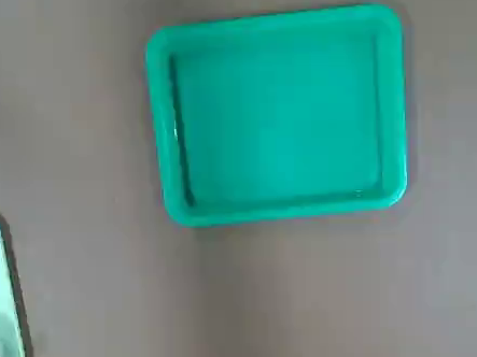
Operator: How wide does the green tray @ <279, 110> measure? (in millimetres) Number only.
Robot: 333
